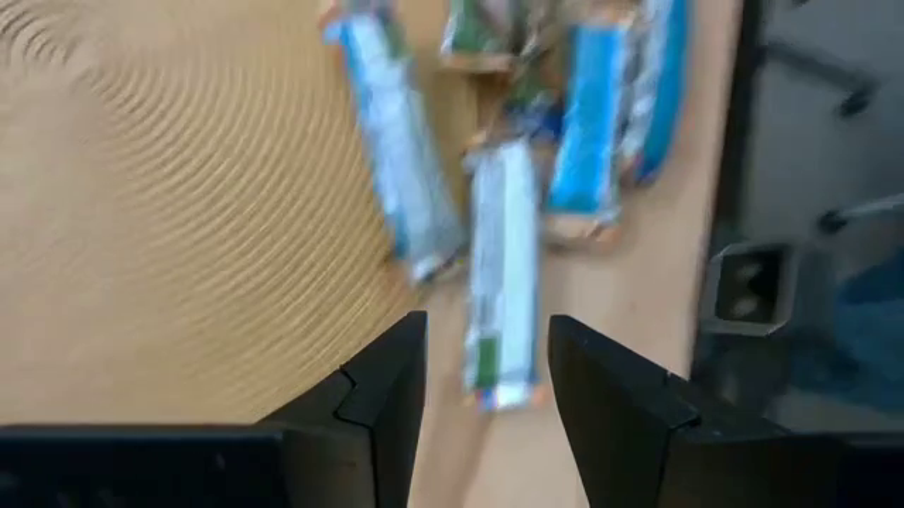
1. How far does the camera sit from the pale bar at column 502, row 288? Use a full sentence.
The depth of the pale bar at column 502, row 288 is 222mm.
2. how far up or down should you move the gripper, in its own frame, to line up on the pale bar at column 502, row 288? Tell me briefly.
The gripper should go 34mm down.
